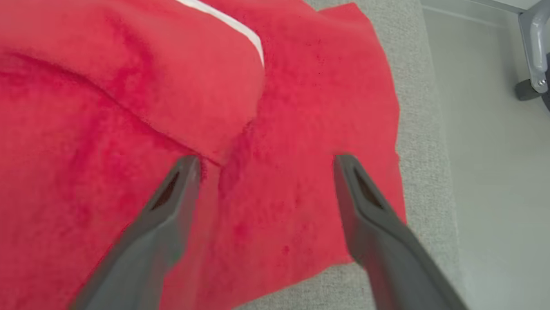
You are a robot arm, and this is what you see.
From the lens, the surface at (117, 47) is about 0.11 m away.
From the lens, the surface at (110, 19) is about 0.11 m away.
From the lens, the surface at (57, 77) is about 0.10 m away.
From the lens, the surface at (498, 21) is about 0.79 m away.
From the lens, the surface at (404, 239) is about 0.08 m away.
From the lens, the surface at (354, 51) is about 0.21 m away.
